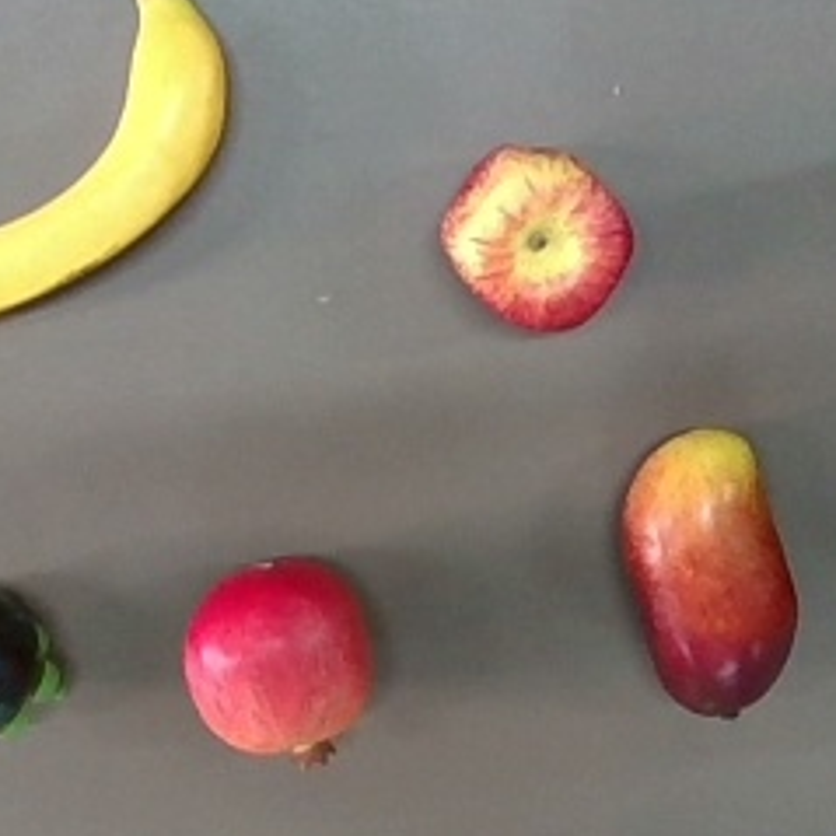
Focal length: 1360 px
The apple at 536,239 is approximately 6.9 cm in width.
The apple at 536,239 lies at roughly 49.9 cm from the camera.
